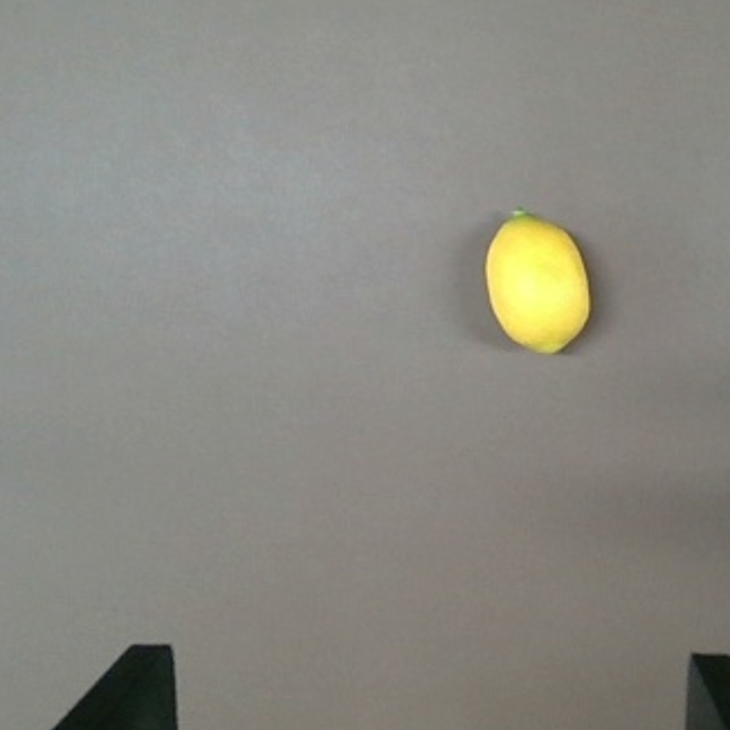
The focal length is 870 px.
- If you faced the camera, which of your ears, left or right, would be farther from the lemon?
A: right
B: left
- A: right
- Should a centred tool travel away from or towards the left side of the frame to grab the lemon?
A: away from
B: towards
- A: away from
